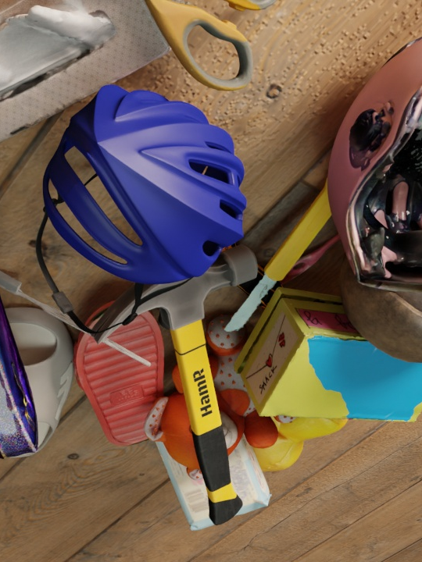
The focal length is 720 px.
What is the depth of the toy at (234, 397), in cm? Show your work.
Opposite edges: (212, 318), (290, 465)
Real span across the line of sight ≈ 19.4 cm
Span in the image = √((290 − 212)² + (465 − 318)²) = 166 px
Depth = focal length × real span / span in the image = 720 × 19.4 / 166 = 84.1 cm
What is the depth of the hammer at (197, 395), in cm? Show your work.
Opposite edges: (223, 250), (223, 523)
Real span across the line of sight ≈ 28.1 cm
Span in the image = 523 − 250 = 273 px
Depth = focal length × real span / span in the image = 720 × 28.1 / 273 = 74.1 cm
